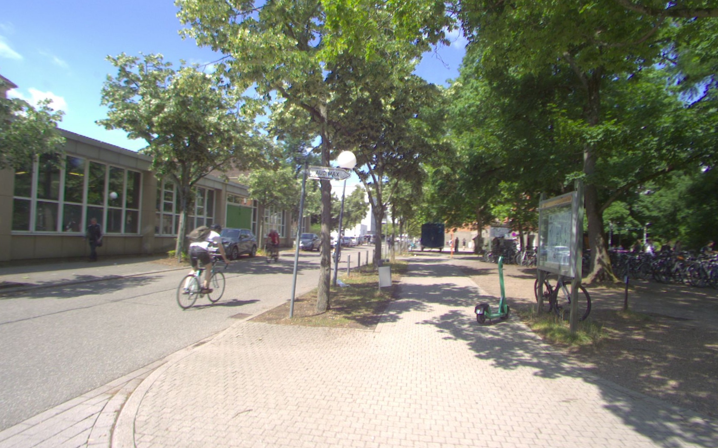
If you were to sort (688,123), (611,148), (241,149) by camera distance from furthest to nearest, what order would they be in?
(241,149)
(611,148)
(688,123)

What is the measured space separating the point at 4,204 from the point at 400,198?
60.6ft

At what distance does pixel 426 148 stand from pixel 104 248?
14441 millimetres

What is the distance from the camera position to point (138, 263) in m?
17.0

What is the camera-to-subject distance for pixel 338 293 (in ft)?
35.3

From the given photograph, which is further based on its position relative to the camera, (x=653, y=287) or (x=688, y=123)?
(x=653, y=287)

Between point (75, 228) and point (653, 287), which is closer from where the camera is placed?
point (653, 287)

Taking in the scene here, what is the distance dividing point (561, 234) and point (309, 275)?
1115 centimetres

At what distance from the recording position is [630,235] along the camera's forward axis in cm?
3936

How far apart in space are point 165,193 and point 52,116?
41.6 feet

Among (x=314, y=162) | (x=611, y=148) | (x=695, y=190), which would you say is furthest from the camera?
(x=314, y=162)

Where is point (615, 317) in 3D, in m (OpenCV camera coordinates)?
(4.95, 1.74, 8.37)

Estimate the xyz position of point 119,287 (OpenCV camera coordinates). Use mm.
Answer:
(-6332, 1610, 10808)

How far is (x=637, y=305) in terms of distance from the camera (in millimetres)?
10372

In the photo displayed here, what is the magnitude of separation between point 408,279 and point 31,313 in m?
11.3

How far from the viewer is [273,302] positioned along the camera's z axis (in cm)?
999

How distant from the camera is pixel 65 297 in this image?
29.1ft

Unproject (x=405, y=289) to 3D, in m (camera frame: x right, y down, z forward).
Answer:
(1.36, 1.85, 12.37)

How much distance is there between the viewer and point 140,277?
13363mm

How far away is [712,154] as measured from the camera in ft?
39.2

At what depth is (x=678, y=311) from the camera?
32.3ft

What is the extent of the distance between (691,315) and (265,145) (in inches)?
593

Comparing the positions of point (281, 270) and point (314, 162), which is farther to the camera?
point (314, 162)
